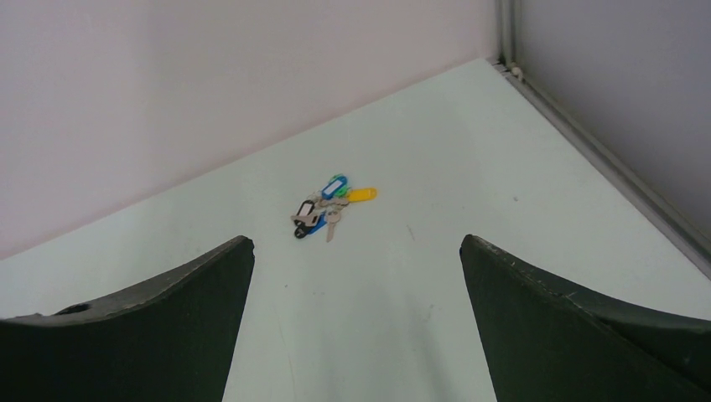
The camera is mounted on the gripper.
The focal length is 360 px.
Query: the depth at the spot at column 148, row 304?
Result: From the viewpoint of this photo, the spot at column 148, row 304 is 3.1 inches away.
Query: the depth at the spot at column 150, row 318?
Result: From the viewpoint of this photo, the spot at column 150, row 318 is 2.9 inches away.
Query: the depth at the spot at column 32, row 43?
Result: From the viewpoint of this photo, the spot at column 32, row 43 is 20.2 inches away.
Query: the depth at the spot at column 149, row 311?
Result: From the viewpoint of this photo, the spot at column 149, row 311 is 3.0 inches away.
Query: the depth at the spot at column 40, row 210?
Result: From the viewpoint of this photo, the spot at column 40, row 210 is 28.0 inches away.
